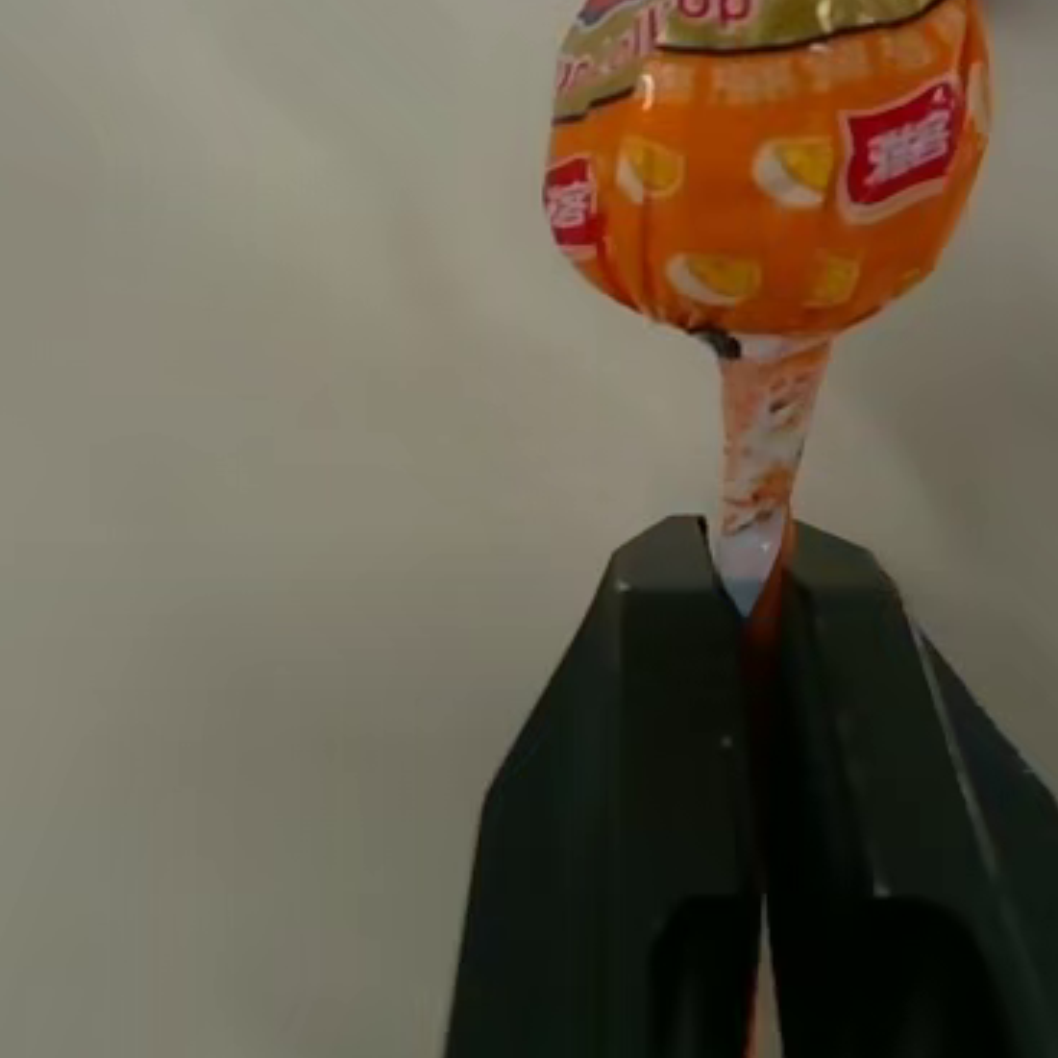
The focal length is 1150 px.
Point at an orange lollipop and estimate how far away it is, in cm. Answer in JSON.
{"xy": [774, 73], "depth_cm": 7.0}
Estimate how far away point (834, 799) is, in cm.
6.3
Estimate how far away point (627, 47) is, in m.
0.074
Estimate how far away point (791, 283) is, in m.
0.073
